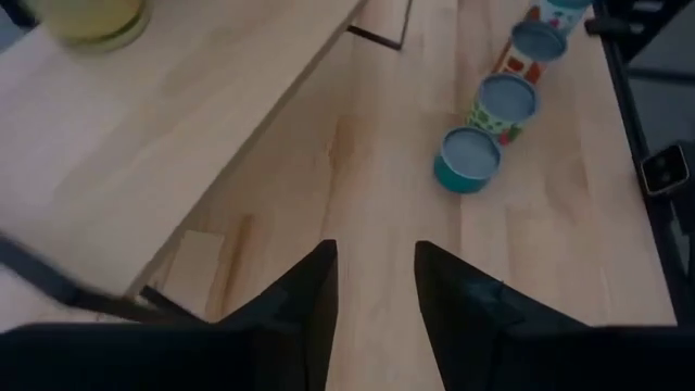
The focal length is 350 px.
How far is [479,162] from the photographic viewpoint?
354 mm

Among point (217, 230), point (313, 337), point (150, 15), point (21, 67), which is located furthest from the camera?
point (217, 230)

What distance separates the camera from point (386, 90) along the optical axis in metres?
0.424

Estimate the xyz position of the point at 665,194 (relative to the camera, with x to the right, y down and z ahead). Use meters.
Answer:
(0.313, -0.004, 0.345)

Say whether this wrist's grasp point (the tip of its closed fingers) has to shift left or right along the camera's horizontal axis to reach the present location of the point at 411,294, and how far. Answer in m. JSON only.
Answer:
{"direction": "right", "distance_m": 0.045}

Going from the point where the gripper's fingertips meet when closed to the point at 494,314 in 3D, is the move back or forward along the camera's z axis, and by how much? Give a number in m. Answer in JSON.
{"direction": "back", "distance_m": 0.047}

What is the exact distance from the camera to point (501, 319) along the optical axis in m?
0.061

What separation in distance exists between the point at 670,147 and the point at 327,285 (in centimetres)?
42.1

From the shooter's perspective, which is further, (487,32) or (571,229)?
(487,32)

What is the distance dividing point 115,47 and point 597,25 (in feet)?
1.887

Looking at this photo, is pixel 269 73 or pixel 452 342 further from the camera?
pixel 269 73

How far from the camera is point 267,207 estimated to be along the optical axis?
1.148ft

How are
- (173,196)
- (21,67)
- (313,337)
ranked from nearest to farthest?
(313,337) < (173,196) < (21,67)

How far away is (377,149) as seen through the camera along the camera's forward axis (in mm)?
387

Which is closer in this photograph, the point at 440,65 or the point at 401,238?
the point at 401,238

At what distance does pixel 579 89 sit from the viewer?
436 mm

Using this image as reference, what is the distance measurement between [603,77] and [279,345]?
0.551 metres

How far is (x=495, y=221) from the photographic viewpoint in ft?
1.159

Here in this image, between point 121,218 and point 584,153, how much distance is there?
444mm

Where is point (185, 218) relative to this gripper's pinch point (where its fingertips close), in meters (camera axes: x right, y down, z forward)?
(-0.101, -0.008, 0.084)

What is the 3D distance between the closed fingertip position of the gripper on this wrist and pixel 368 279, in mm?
219

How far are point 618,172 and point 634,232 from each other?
72 mm

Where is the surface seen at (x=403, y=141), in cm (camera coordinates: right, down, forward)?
(6.0, -6.4, 39.2)

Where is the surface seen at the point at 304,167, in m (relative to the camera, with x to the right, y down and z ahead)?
(-0.048, -0.033, 0.372)

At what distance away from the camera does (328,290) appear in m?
0.081

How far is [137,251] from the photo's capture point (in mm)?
180

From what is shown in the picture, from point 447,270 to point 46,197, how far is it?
8.46 inches
